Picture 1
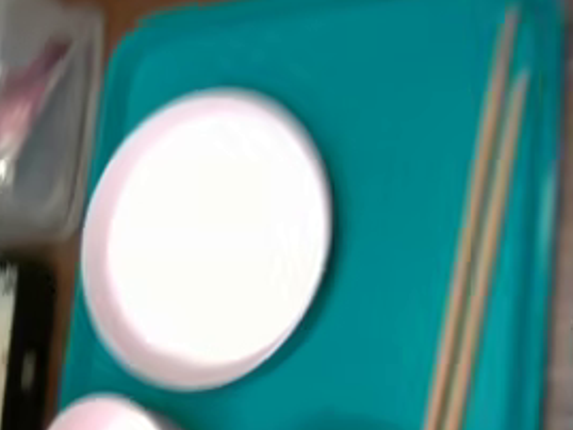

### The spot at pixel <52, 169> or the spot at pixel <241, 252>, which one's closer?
the spot at pixel <241, 252>

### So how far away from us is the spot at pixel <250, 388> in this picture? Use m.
0.408 metres

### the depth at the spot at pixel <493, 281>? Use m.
0.360 metres

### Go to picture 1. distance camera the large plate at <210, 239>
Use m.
0.438 metres

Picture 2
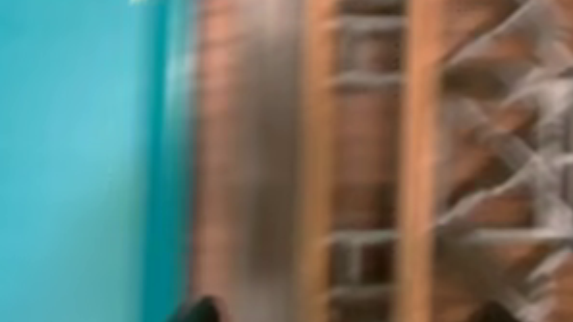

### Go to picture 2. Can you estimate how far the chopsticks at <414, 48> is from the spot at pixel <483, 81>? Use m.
0.027 metres

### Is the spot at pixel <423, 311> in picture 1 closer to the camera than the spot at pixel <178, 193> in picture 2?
nope

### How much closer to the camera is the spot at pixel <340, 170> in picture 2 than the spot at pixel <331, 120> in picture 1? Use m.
0.204 metres

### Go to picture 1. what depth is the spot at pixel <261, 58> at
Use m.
0.457 metres

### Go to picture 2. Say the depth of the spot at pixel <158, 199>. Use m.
0.214 metres

